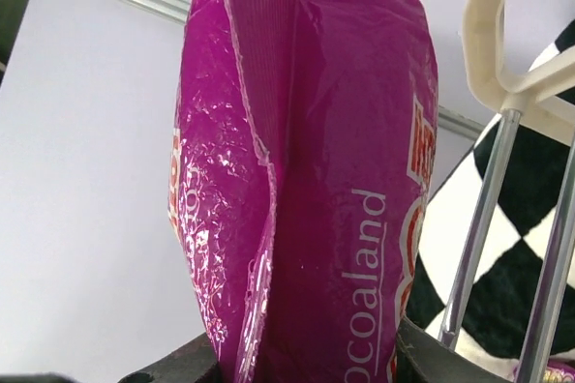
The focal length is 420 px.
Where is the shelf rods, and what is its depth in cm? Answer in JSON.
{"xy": [566, 213], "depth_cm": 15.3}
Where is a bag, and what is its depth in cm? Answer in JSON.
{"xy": [317, 193], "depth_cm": 8.1}
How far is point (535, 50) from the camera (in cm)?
58.6
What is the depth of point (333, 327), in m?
0.080
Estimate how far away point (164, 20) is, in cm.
76.5
